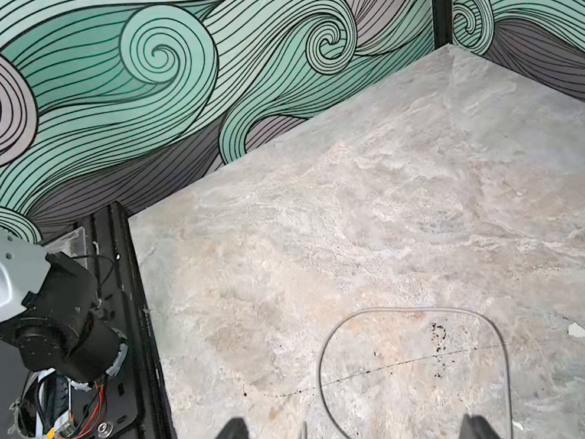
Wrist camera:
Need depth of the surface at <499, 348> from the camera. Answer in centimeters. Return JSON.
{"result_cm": 38.7}

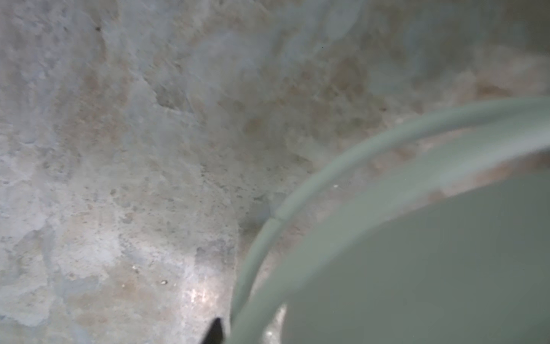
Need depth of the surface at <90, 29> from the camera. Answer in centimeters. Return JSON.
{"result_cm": 9.4}

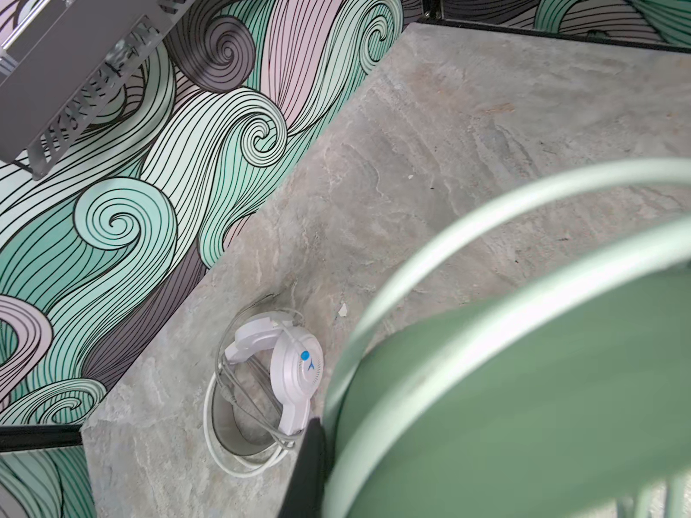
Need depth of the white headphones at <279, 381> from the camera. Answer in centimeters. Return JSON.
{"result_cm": 36.0}

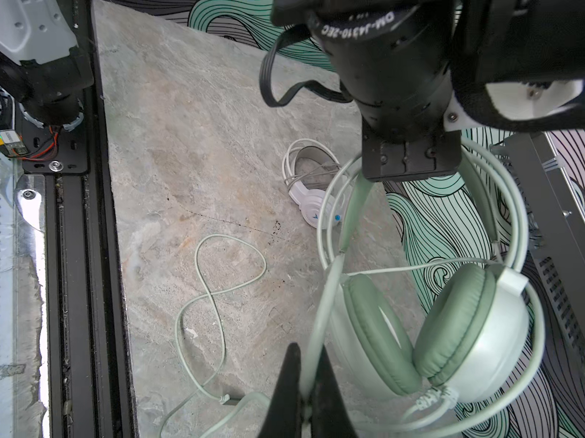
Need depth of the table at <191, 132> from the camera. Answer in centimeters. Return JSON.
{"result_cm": 52.0}

